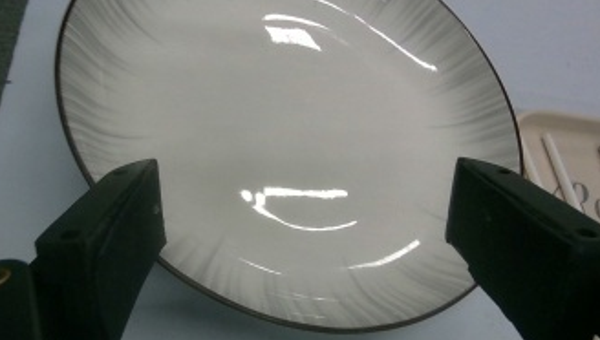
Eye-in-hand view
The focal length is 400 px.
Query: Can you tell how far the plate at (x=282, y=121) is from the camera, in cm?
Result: 17.5 centimetres
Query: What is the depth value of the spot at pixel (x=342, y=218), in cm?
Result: 16.6 centimetres
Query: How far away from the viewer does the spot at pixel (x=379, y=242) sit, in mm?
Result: 161 millimetres
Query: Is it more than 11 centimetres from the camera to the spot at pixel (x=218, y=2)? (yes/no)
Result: yes
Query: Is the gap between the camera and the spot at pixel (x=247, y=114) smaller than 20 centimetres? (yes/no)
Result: yes
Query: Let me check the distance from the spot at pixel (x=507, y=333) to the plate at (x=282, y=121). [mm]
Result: 128 millimetres
